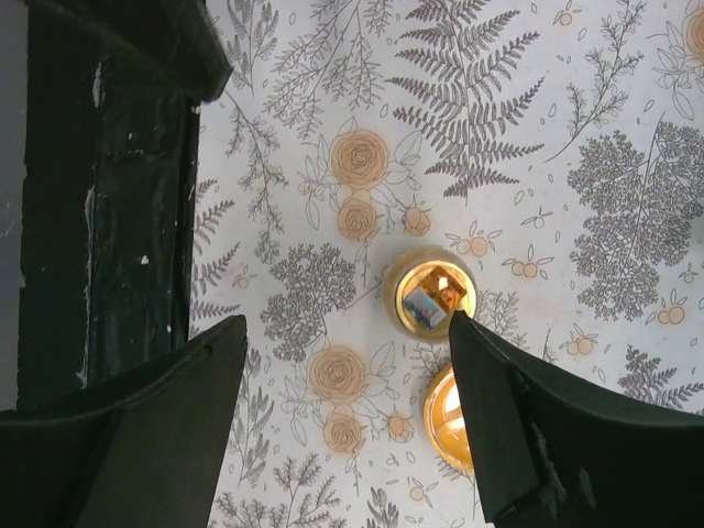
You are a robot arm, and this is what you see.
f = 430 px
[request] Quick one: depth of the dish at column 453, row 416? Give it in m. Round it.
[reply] approx. 0.28 m
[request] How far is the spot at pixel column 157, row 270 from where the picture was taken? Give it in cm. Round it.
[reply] approx. 31 cm
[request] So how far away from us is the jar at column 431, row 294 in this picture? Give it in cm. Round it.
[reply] approx. 19 cm
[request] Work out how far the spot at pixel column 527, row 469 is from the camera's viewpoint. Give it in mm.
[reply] approx. 85 mm
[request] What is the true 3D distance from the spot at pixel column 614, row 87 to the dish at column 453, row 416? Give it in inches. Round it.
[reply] approx. 9 in
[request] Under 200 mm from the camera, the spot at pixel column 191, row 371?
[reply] yes
